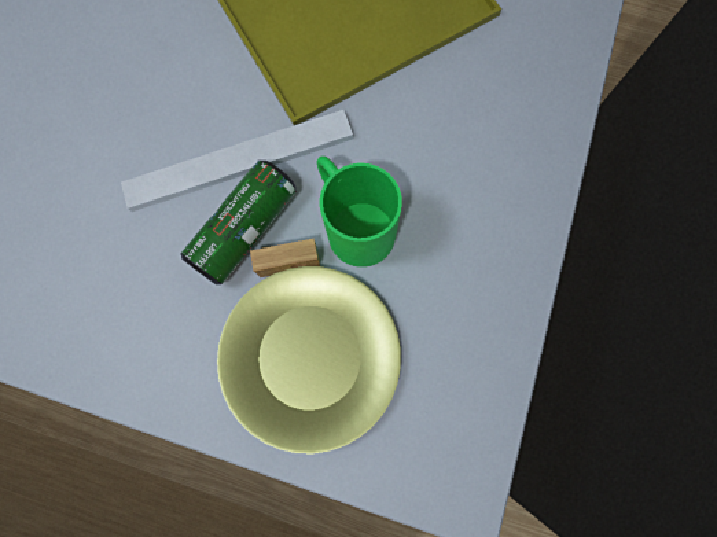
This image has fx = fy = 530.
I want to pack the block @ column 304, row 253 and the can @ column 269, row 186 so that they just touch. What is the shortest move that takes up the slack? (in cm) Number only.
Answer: 0.5
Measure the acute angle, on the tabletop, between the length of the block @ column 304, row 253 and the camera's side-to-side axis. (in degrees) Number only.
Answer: 11
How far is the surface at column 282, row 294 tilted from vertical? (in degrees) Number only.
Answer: 73
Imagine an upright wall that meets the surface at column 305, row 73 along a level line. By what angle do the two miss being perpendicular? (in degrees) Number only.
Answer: 0
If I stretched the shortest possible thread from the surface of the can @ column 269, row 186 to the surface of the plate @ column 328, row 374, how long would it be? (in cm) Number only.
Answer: 2.4
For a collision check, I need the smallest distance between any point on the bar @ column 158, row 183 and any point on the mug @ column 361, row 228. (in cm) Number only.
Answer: 5.0
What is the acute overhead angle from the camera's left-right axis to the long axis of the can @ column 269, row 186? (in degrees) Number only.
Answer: 53
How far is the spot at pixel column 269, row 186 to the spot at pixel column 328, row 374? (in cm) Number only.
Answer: 20.2
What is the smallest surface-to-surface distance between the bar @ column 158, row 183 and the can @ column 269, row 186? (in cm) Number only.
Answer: 0.7
